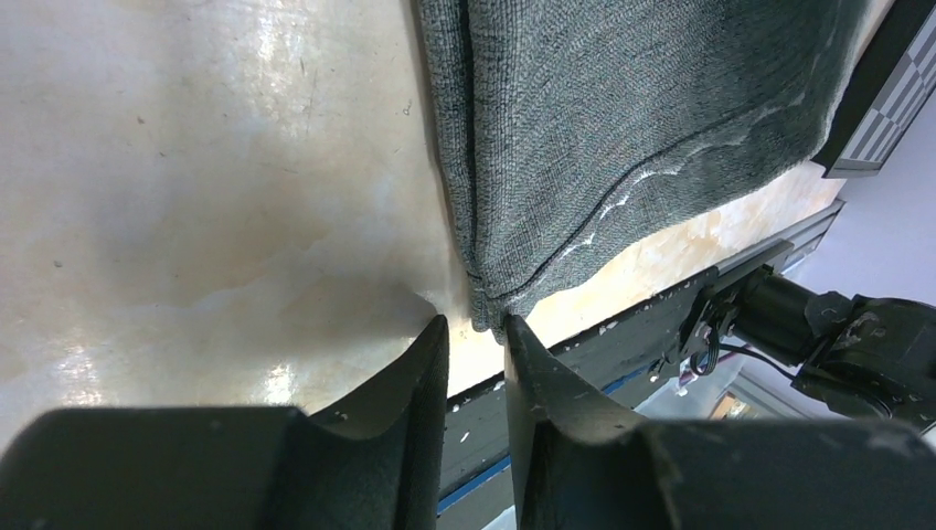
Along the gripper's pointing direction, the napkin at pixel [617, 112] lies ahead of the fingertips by 50 millimeters.
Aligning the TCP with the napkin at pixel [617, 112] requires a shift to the right.
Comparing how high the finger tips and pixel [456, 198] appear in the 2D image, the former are lower.
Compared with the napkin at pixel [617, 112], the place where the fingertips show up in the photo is lower.
